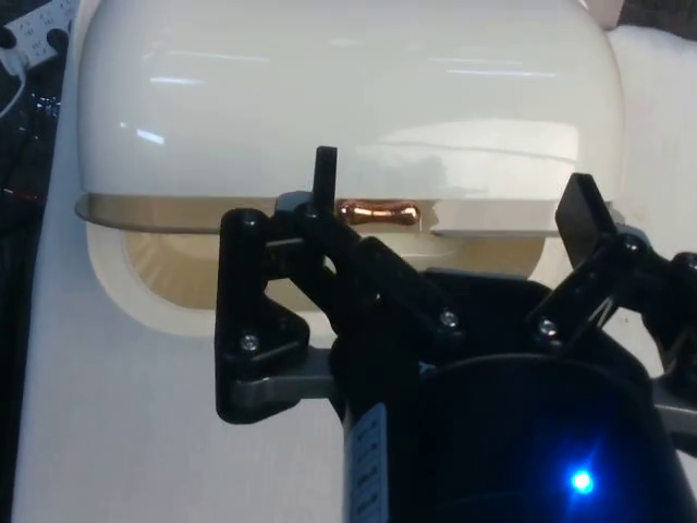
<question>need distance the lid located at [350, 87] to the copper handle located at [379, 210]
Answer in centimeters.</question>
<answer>distance from the lid located at [350, 87] to the copper handle located at [379, 210] is roughly 7 centimeters</answer>
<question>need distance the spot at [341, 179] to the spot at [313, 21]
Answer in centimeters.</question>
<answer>distance from the spot at [341, 179] to the spot at [313, 21] is roughly 8 centimeters</answer>
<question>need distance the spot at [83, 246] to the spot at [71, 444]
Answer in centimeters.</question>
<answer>distance from the spot at [83, 246] to the spot at [71, 444] is roughly 19 centimeters</answer>
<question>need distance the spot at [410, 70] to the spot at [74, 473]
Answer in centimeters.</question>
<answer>distance from the spot at [410, 70] to the spot at [74, 473] is roughly 52 centimeters</answer>
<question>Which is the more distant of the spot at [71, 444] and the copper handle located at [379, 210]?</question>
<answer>Seen from the camera, of the spot at [71, 444] and the copper handle located at [379, 210] the further one is the spot at [71, 444].</answer>
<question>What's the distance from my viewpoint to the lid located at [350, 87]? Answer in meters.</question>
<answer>The distance from the camera to the lid located at [350, 87] is 0.34 meters.</answer>
